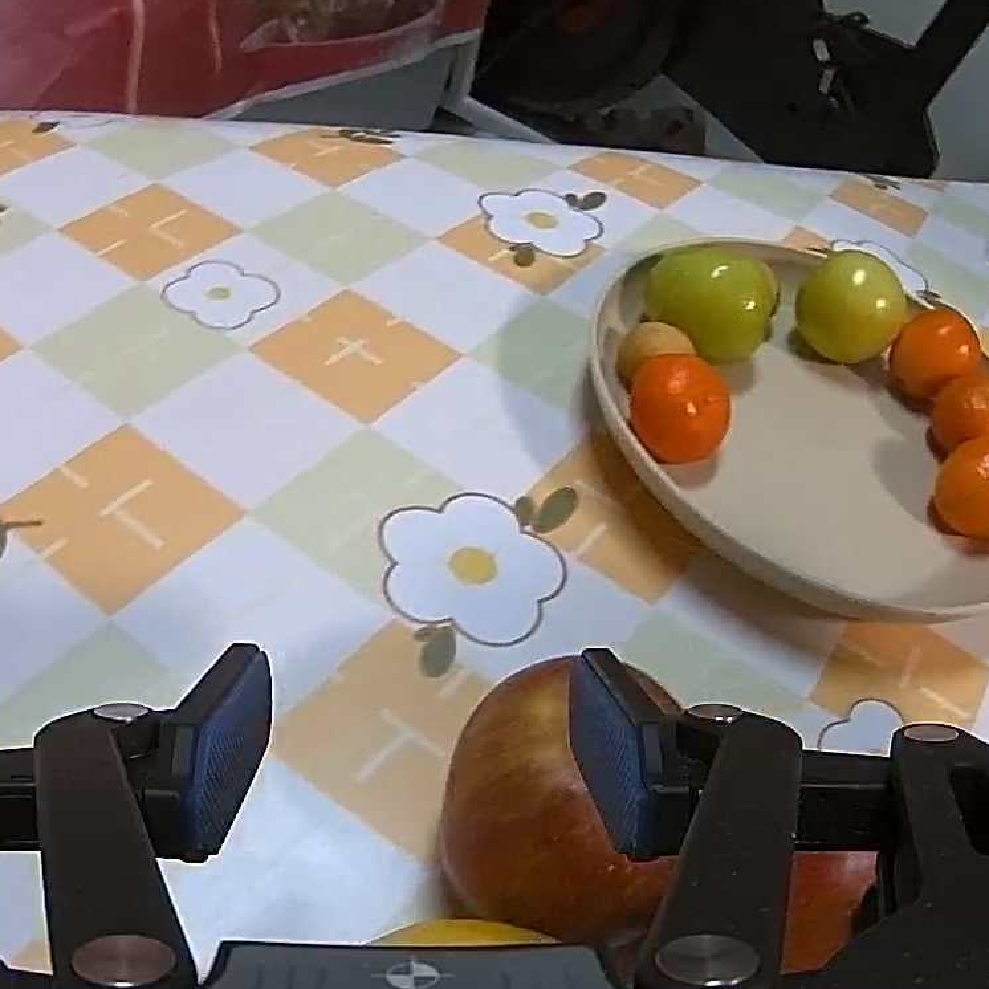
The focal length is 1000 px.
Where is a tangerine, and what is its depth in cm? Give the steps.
Pixel: (674, 403)
Edge pixels: (679, 354), (679, 463)
Apparent size = 463 - 354 = 109 px
Actual size ≈ 3.6 cm
Depth = focal length · actual size / apparent size = 1000 · 3.6 / 109 = 33.0 cm
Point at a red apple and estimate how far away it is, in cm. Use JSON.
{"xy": [526, 851], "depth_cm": 18.2}
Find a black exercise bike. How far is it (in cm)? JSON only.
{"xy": [607, 1], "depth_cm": 128.8}
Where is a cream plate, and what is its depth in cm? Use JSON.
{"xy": [814, 492], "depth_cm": 33.1}
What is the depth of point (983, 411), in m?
0.337
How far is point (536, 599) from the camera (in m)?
0.288
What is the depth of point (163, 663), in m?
0.253
